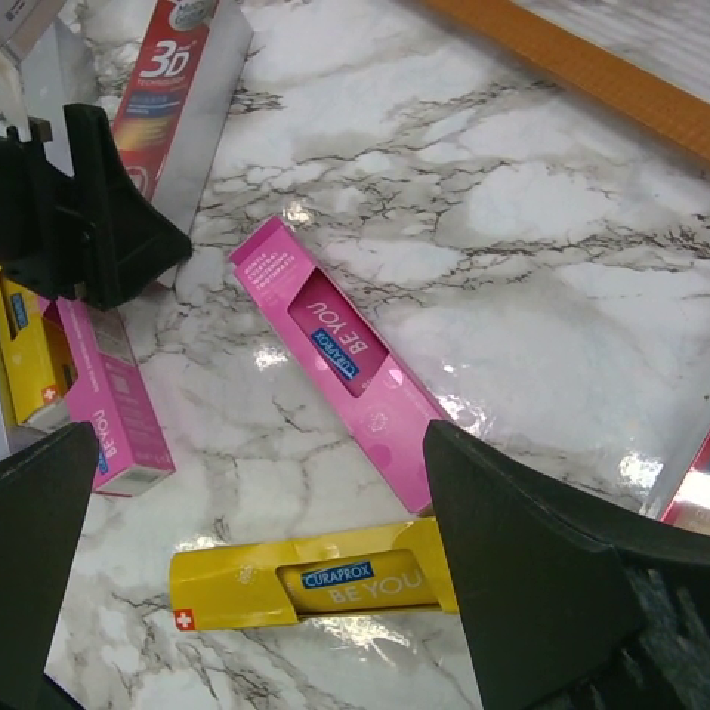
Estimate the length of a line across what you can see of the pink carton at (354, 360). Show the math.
True size ≈ 3.9 cm
Edge pixels: (318, 387), (382, 340)
Size in pixels = √((382 - 318)² + (387 - 340)²) = 79 px
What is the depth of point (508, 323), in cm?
27.5
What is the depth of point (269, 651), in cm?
28.4
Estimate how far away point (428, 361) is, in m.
0.288
